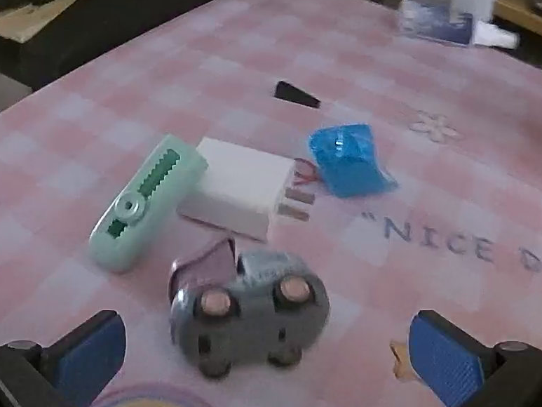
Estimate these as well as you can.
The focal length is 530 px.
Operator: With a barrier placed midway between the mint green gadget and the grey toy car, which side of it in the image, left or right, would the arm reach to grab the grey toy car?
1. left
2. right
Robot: 2. right
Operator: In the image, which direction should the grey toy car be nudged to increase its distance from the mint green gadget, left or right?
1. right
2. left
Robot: 1. right
